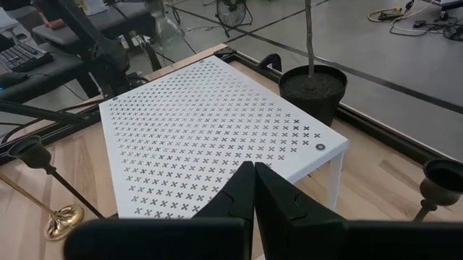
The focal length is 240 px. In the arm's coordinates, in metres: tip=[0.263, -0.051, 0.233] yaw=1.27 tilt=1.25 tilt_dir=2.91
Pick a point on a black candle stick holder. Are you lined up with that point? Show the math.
Black candle stick holder: at (27, 150)
Where the gripper would land if lowered straight down: (274, 256)
Offset right in the picture ≈ -0.242 m
Offset up in the picture ≈ 0.106 m
Picture right, in the arm's axes = (cos(yaw), sin(yaw)) = (cos(1.27), sin(1.27)) = (0.296, 0.955)
Picture up, in the arm's axes = (-sin(yaw), cos(yaw)) = (-0.955, 0.296)
Move = offset right * picture right + offset up * picture up = -0.242 * (0.296, 0.955) + 0.106 * (-0.955, 0.296) = (-0.173, -0.200) m
Goal = tip + move = (0.263, -0.051) + (-0.173, -0.200) = (0.090, -0.251) m
Length of the move = sqrt((-0.173)^2 + (-0.200)^2) = 0.264 m
Lined up (within 0.02 m)? 0.264 >= 0.02, so no
